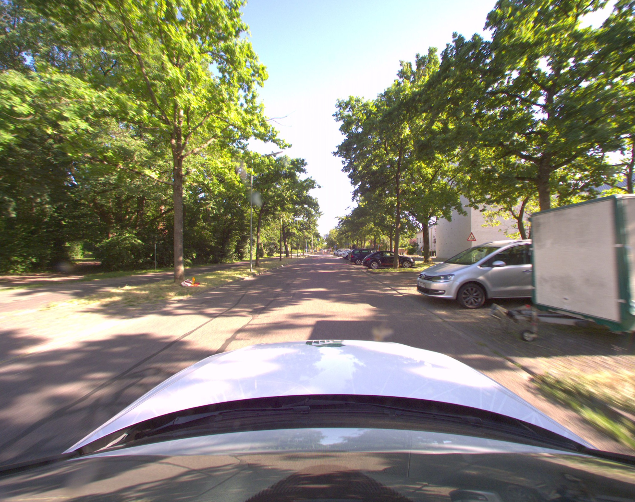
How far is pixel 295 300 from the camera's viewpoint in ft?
23.8

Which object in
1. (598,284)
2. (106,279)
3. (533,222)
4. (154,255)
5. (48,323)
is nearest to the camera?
(598,284)

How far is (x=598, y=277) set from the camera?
3.66 meters

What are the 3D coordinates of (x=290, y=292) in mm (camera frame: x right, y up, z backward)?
(-1194, -1589, -9020)

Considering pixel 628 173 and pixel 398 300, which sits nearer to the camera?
pixel 398 300

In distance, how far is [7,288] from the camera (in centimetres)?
913

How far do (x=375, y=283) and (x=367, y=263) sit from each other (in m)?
8.41

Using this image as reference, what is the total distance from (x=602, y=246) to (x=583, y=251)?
27cm

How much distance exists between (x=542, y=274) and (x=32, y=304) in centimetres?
1282

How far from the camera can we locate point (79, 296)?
309 inches

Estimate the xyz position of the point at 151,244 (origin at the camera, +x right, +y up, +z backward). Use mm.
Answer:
(-14151, 445, -19752)

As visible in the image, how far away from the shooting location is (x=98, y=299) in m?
7.35

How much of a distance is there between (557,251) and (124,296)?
11.4 m

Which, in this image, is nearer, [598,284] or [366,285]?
[598,284]

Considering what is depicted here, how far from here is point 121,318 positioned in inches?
232

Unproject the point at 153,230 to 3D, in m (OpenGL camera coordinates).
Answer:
(-15.99, 1.78, -22.52)

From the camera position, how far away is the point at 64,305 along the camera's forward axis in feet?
22.0

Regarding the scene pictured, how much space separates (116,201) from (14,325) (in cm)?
1987

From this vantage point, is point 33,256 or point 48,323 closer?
point 48,323

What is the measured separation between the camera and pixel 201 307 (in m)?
6.82

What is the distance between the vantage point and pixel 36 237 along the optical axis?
23.1m

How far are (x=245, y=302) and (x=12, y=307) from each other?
6.17 m

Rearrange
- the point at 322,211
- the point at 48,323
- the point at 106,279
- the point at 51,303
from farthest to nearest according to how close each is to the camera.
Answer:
the point at 322,211, the point at 106,279, the point at 51,303, the point at 48,323
